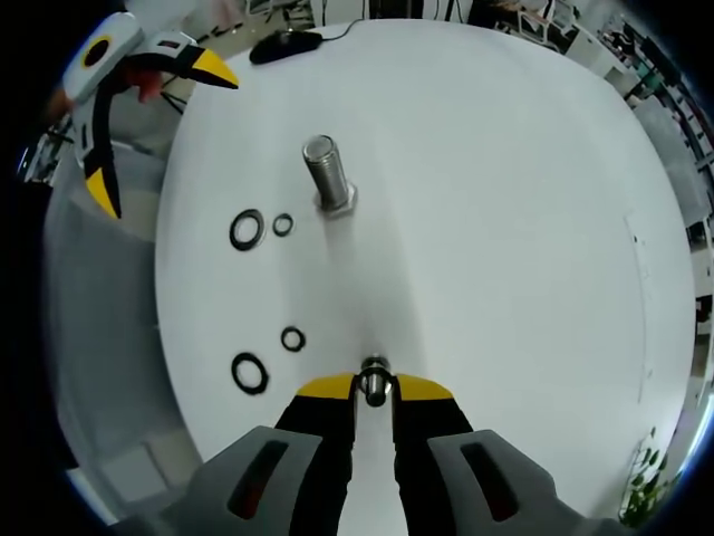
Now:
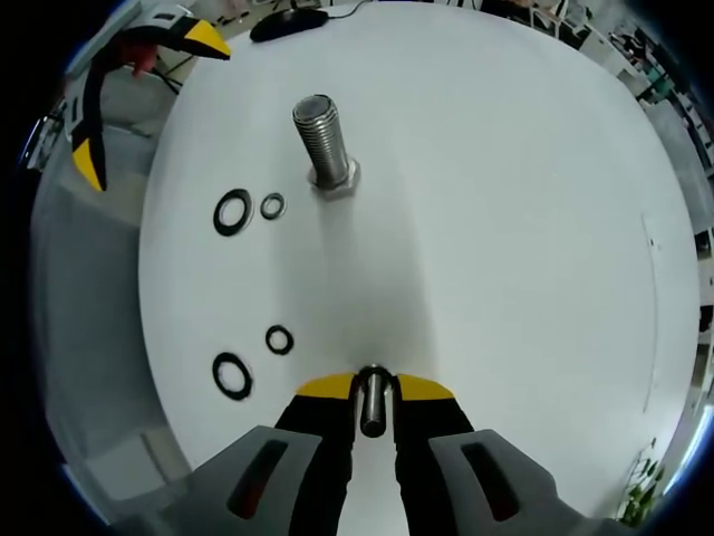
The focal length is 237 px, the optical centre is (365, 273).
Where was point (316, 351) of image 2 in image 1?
[324, 348]
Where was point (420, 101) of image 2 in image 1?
[409, 124]
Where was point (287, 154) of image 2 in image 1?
[293, 178]
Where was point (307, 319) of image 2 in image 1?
[316, 321]
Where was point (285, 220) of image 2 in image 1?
[294, 237]
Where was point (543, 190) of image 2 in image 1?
[521, 201]
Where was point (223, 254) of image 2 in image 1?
[237, 267]
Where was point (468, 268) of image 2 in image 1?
[451, 274]
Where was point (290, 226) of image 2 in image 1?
[299, 241]
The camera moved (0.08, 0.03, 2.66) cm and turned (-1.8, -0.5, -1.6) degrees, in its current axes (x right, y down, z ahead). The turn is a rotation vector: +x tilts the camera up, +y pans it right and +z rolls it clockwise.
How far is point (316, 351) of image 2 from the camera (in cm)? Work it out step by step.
Same point in image 1: (324, 348)
Lens distortion: small
With the camera's turn undone = (324, 348) rotated by (1.8, 0.5, 1.6) degrees = (325, 339)
Shift in y = 339 − 351 = -12 px
Pixels from centre = 339 − 273 = 66 px
Depth = (focal length × move down − pixels from centre × move ahead) / shift = (237 × 0.03 − 66 × 2.66) / (-12) = (7.11 − 175.56) / (-12) = -168.45 / (-12) = 14.0 cm
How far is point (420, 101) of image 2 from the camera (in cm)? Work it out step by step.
Same point in image 1: (409, 124)
Lens distortion: too large to triangulate
Depth ≈ 15.3 cm
